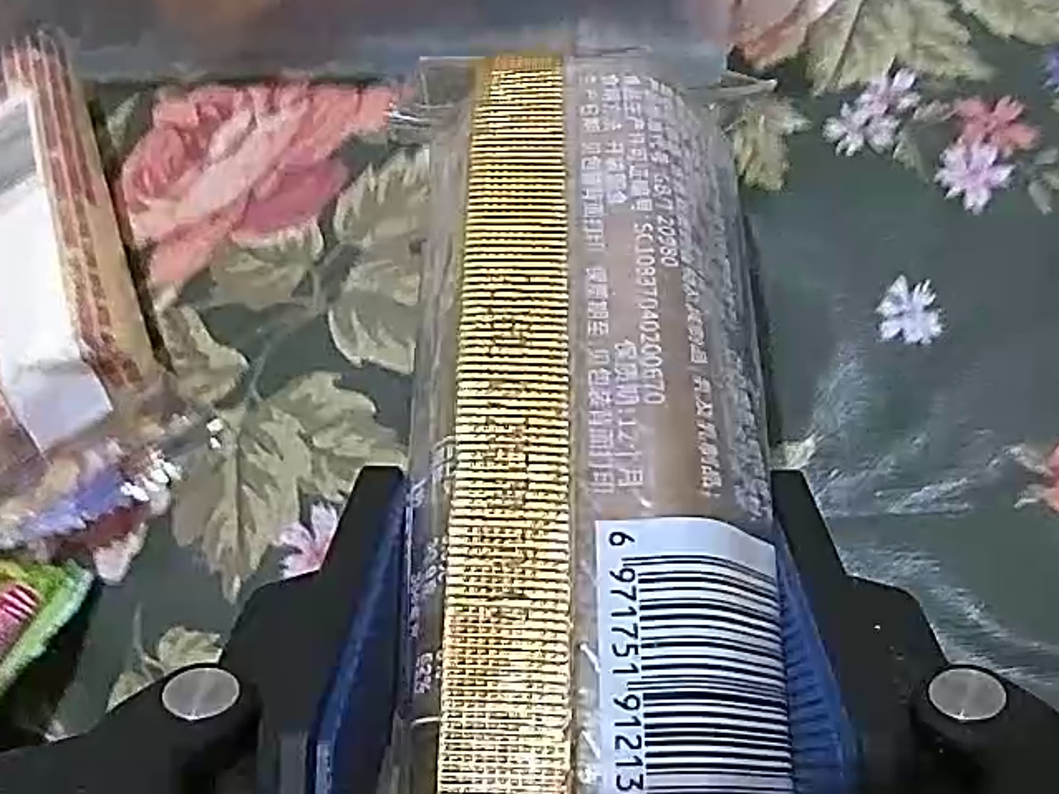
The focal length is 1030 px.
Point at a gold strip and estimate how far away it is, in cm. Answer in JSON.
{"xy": [504, 745], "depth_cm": 8.4}
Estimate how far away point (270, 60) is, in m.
0.206
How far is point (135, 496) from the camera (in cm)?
15.0
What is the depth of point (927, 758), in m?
0.070
